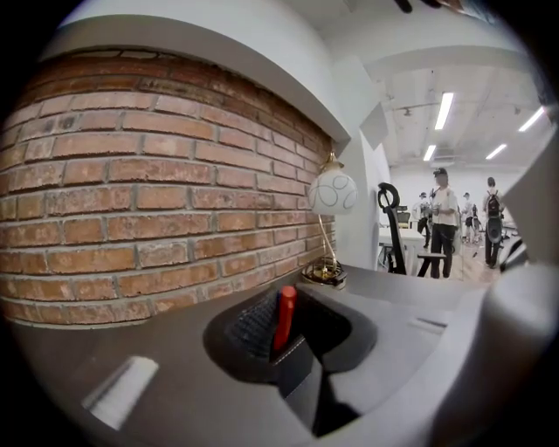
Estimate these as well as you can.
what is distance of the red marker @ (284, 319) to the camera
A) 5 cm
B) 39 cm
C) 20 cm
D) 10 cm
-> D
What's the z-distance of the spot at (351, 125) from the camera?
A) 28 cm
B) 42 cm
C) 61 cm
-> C
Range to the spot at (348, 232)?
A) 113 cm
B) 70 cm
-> B
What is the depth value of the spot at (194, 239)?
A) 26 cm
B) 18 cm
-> A
